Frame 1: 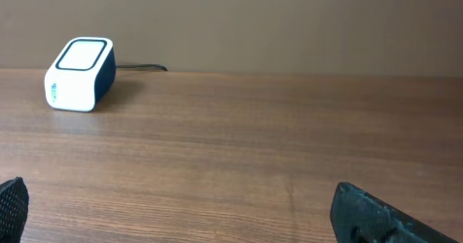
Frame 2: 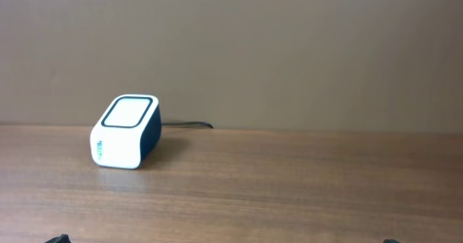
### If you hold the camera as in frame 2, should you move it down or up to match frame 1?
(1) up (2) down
(2)

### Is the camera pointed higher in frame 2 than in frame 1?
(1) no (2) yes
(2)

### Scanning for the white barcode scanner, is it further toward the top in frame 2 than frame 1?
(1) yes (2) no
(2)

